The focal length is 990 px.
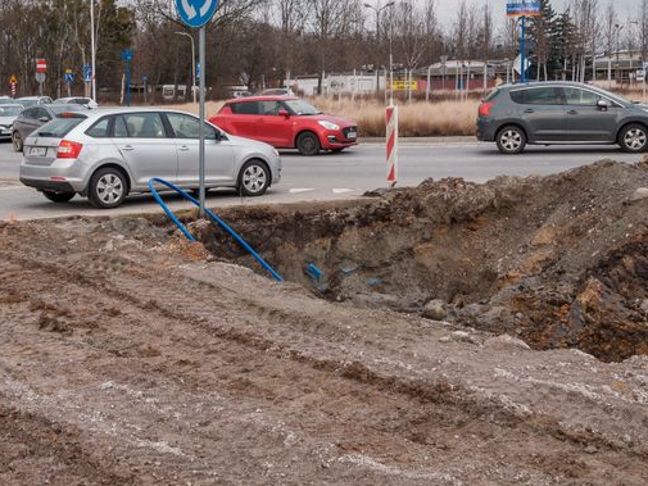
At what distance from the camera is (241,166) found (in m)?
15.1

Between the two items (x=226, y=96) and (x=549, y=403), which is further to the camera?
(x=226, y=96)

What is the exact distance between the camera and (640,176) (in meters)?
12.3

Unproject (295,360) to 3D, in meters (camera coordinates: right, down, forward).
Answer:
(-0.19, 0.76, 6.48)

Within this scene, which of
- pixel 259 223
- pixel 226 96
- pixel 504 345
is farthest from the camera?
pixel 226 96

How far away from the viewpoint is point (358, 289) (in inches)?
485

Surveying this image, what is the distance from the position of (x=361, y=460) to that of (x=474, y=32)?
7748cm

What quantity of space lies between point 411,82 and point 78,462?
5036cm

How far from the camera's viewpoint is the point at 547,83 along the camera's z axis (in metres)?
24.1

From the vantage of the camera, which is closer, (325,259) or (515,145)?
(325,259)

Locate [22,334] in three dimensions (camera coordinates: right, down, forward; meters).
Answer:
(-2.17, 0.66, 6.96)

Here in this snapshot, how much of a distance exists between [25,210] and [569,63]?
231ft

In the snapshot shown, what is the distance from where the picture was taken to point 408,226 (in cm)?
1319

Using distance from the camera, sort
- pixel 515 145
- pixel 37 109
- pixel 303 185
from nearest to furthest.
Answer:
pixel 303 185
pixel 515 145
pixel 37 109

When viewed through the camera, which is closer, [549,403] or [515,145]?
[549,403]

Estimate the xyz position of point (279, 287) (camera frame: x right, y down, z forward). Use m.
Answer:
(-0.42, 0.40, 8.98)

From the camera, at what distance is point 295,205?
44.5ft

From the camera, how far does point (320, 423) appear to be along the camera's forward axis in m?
5.35

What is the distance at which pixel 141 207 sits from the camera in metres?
14.1

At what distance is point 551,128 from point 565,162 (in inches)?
108

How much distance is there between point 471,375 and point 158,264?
3979 millimetres

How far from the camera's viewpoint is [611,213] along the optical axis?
1142cm

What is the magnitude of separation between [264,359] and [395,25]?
70.3m
